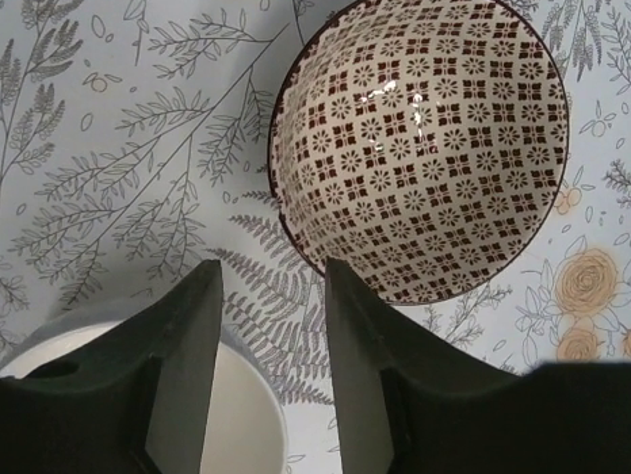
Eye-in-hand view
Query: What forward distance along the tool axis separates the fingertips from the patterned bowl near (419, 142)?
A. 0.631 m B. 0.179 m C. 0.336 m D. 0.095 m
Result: D.
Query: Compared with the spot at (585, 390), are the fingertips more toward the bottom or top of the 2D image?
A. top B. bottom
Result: A.
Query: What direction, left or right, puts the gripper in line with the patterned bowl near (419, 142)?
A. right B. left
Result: A.
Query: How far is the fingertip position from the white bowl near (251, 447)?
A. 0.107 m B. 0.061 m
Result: A.
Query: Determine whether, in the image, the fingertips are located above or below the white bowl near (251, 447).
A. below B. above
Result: B.
